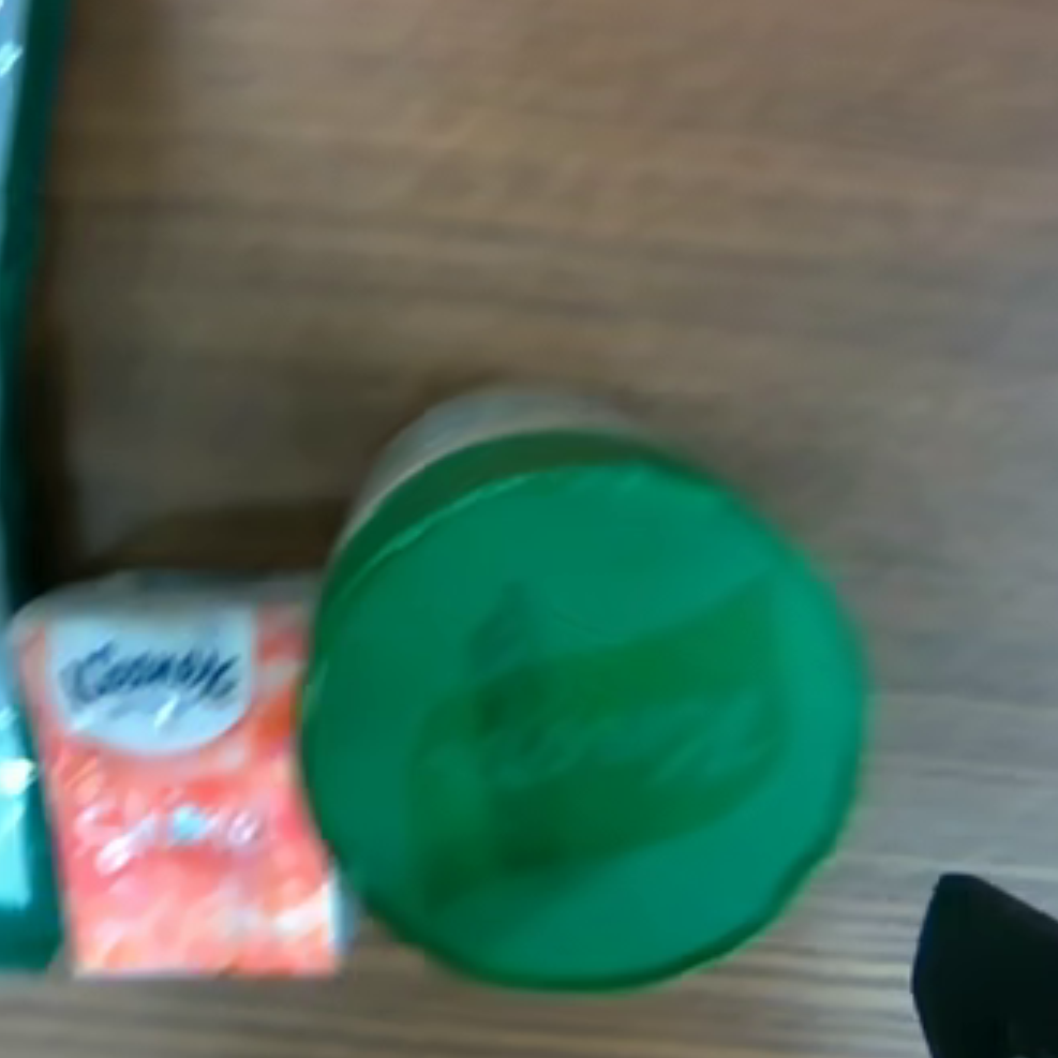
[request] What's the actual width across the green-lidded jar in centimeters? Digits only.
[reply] 6.6
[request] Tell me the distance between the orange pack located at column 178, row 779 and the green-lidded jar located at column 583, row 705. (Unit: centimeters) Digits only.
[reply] 9.3
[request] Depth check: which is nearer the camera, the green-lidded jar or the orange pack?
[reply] green-lidded jar
